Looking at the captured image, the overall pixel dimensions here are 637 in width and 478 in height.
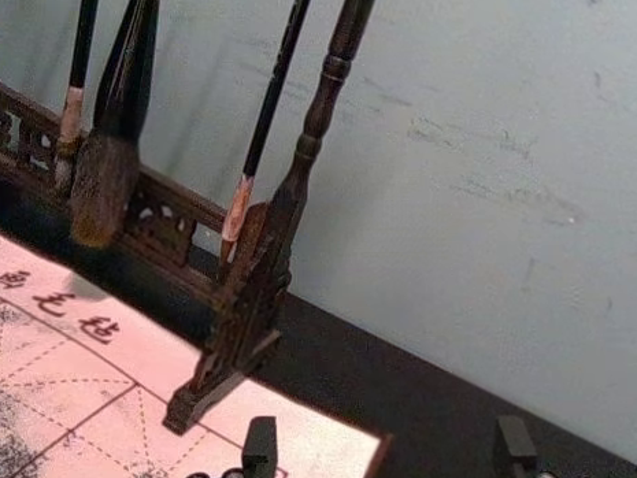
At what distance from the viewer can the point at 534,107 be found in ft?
1.140

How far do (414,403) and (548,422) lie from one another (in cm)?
11.6

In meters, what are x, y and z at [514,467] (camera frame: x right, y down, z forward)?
(0.053, 0.062, 0.139)

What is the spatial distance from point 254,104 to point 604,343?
31.6 centimetres

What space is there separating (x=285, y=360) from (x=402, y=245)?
0.123m

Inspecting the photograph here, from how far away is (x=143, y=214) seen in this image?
0.337 metres

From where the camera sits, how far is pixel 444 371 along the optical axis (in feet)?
1.366

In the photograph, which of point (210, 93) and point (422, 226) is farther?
point (210, 93)

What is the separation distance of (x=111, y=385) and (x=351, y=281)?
7.71 inches

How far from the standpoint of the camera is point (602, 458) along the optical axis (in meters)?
0.378

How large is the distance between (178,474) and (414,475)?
0.445 ft

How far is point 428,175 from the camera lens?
38.8cm

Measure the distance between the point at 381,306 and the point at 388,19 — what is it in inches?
8.31

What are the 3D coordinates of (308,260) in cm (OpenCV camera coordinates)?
(-0.7, 1.8, 44.2)

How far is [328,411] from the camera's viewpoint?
0.340m

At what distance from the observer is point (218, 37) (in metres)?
0.421

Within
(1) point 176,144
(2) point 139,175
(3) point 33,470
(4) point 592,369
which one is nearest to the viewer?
(3) point 33,470

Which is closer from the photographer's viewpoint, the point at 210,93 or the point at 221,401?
the point at 221,401

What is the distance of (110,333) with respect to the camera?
0.345m

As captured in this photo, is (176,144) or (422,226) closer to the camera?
(422,226)

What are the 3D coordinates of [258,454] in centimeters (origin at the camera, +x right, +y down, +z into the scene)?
(-1.6, 5.8, 14.5)

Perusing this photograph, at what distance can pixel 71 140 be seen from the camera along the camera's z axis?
32.9 centimetres

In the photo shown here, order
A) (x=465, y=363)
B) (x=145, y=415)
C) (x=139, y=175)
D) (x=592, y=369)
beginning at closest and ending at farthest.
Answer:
(x=145, y=415) → (x=139, y=175) → (x=592, y=369) → (x=465, y=363)
